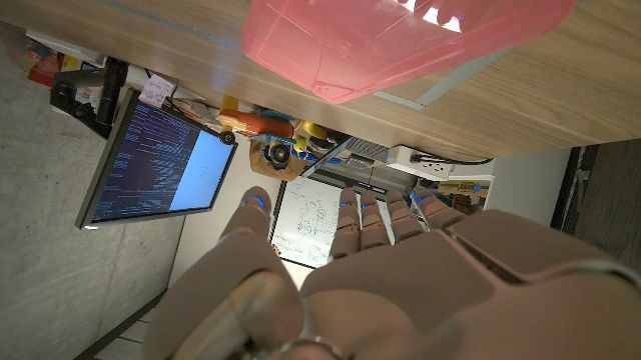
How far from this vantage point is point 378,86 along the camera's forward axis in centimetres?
18.4

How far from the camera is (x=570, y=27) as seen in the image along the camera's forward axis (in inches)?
5.96

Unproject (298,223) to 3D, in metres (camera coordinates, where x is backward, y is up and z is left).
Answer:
(-2.094, -0.281, 0.213)

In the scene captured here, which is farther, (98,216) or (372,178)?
(372,178)

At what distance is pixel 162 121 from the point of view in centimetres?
68.8

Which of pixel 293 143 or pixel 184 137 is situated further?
pixel 184 137

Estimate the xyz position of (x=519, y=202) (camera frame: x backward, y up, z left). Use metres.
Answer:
(-1.297, -0.061, -1.155)

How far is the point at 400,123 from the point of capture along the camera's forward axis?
41.2 cm

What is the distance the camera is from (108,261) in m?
1.452

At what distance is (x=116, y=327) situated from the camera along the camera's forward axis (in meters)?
1.680

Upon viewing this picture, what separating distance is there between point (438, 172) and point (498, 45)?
0.467 meters

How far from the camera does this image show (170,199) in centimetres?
85.7

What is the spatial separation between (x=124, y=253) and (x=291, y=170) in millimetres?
1340

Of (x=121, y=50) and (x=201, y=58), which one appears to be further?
(x=121, y=50)

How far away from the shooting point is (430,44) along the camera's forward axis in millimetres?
127

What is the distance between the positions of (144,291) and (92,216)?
69.57 inches

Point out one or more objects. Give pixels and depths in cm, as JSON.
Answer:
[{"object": "pink container", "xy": [402, 40], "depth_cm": 13.0}]

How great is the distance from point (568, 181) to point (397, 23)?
1718 millimetres
